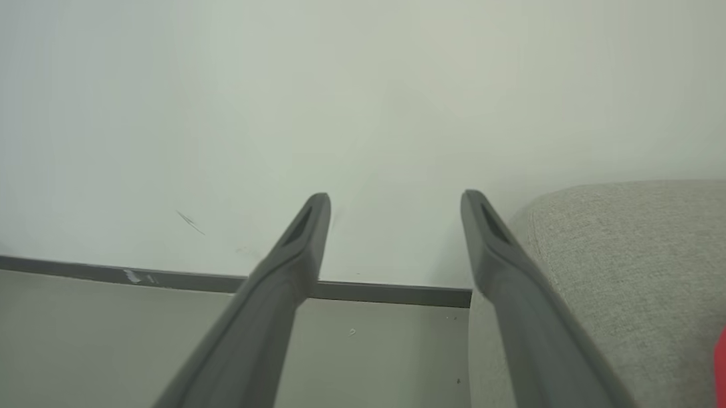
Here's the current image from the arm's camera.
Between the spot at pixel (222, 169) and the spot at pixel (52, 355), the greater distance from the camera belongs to the spot at pixel (52, 355).
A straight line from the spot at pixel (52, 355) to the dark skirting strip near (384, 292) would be 23.0 inches long.
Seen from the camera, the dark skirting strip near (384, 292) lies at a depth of 22.5 inches.
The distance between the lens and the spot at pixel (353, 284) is 22.7 inches.
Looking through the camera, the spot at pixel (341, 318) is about 22.6 inches away.
